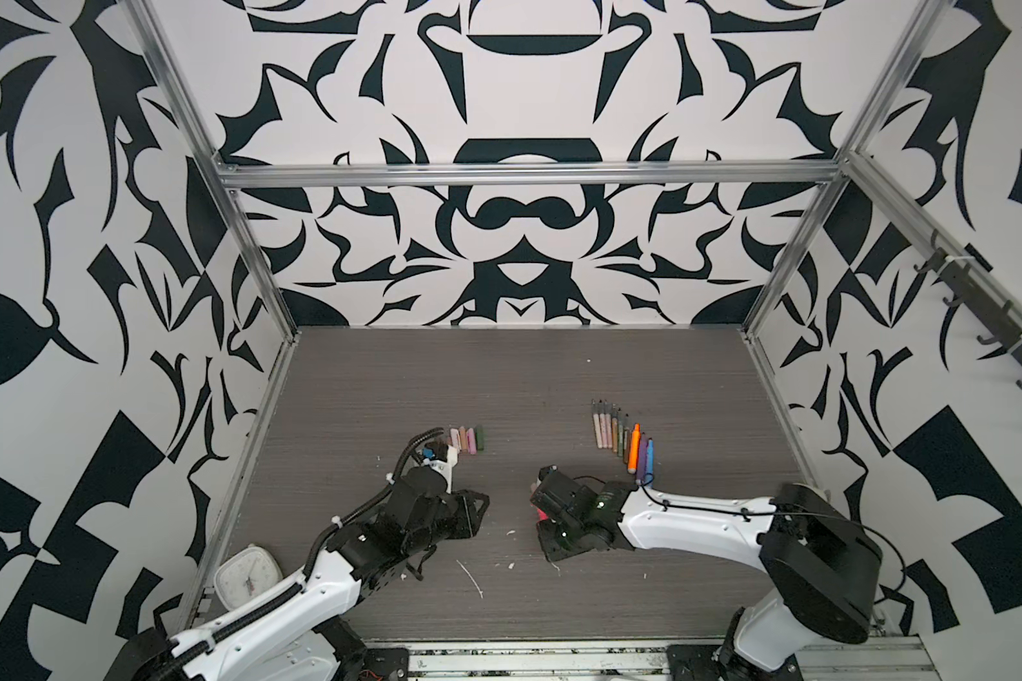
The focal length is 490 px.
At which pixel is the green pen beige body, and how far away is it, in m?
(596, 407), 1.079 m
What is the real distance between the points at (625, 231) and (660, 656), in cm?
82.2
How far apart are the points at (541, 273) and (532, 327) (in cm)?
14.6
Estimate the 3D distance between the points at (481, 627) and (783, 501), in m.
0.53
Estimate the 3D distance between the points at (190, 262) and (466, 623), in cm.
80.9
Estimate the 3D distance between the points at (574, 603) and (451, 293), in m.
0.74
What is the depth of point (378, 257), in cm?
112.3
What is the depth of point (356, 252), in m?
1.12
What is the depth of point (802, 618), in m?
0.48
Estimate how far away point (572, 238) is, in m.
1.08
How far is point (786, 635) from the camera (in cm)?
55.6
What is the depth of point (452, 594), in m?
0.83
